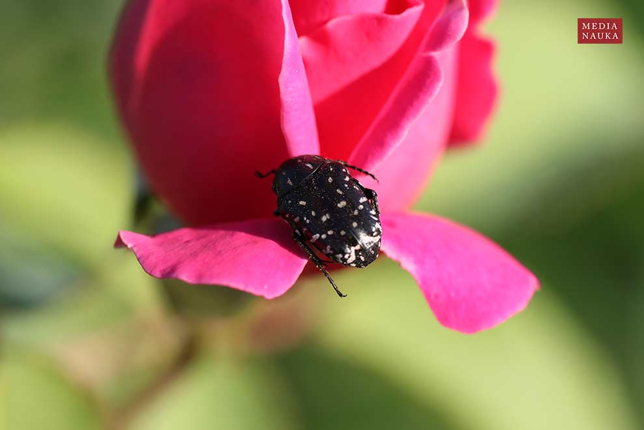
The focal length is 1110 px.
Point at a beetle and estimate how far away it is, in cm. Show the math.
Pixel: (328, 211)
Endpoints: (287, 160), (369, 263)
Span in the image = sqrt((369 - 287)**2 + (263 - 160)**2) = 132 px
Actual span ~ 1.2 cm
Distance = focal length * actual span / span in the image = 1110 * 1.2 / 132 = 10.1 cm
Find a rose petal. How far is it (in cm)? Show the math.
Pixel: (224, 255)
Endpoints: (114, 245), (307, 260)
Span in the image = sqrt((307 - 114)**2 + (260 - 245)**2) = 194 px
Actual span ~ 1.7 cm
Distance = focal length * actual span / span in the image = 1110 * 1.7 / 194 = 9.7 cm
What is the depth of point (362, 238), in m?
0.102
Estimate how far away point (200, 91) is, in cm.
10.7
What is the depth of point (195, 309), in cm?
13.3
